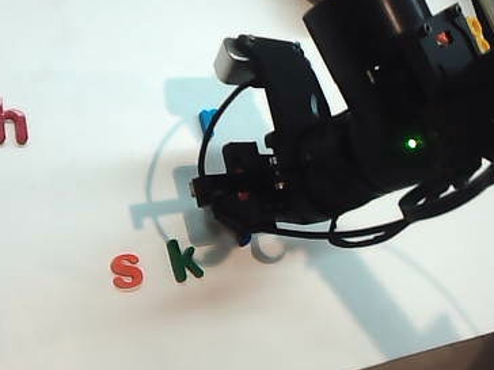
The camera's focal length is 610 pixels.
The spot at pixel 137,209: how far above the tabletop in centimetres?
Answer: 0.0 centimetres
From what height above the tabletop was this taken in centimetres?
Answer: 41.9 centimetres
